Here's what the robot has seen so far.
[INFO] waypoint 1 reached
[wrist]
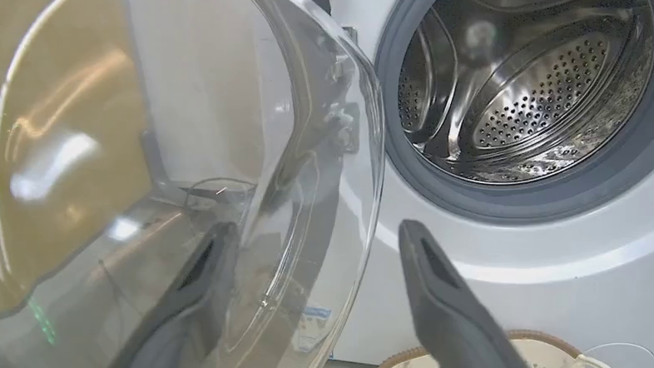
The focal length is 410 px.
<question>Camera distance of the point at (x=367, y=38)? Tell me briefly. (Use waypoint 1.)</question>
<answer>It's roughly 444 mm from the lens.</answer>
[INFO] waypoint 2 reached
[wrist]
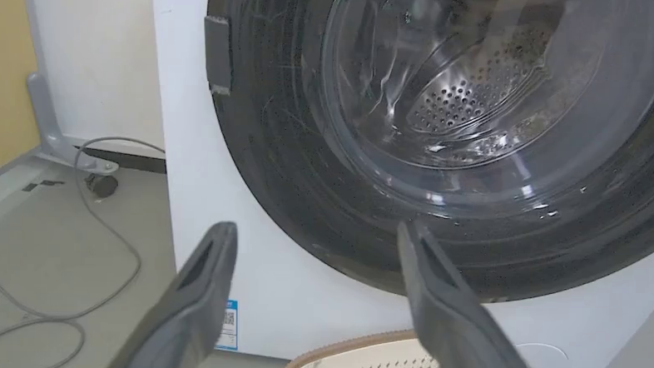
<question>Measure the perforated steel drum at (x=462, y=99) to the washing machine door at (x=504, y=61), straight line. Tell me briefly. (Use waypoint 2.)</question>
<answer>Estimated: 52 mm.</answer>
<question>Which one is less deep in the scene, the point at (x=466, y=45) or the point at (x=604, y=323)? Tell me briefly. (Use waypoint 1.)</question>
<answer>Closer: the point at (x=604, y=323)</answer>
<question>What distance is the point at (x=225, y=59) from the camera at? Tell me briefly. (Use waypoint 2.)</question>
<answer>Around 345 mm.</answer>
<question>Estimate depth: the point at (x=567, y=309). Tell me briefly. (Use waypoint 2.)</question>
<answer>About 499 mm.</answer>
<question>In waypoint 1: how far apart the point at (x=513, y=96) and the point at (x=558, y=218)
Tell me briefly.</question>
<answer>Close to 383 mm.</answer>
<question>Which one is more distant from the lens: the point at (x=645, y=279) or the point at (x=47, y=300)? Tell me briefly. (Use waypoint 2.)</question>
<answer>The point at (x=47, y=300) is deeper.</answer>
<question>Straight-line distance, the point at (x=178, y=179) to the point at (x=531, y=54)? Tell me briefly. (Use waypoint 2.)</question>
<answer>Around 383 mm.</answer>
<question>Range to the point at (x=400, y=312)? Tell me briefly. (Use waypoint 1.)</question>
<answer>Roughly 585 mm from the viewpoint.</answer>
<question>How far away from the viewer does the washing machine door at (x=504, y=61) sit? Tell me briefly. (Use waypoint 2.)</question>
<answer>Roughly 404 mm.</answer>
